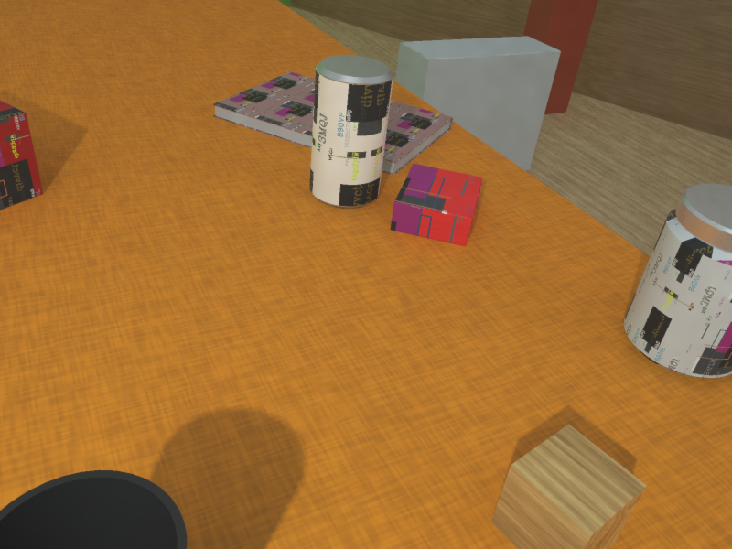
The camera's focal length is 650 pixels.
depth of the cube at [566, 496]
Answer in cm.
29.9

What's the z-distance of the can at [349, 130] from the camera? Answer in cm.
54.4

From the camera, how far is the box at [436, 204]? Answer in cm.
55.6

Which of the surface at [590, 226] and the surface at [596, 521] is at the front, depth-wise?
surface at [596, 521]

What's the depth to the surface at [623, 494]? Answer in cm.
30.3

